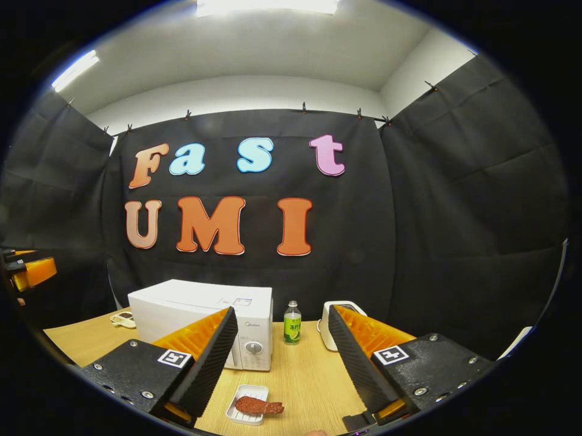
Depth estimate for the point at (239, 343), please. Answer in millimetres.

Around 381 millimetres.

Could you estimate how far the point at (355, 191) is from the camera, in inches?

Around 39.1 inches.

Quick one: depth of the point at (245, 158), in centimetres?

Around 98.2 centimetres.

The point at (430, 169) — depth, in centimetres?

Around 79.2 centimetres.

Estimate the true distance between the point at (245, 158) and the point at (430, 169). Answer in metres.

Around 0.993 metres.

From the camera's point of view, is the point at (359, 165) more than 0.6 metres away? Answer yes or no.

Yes.

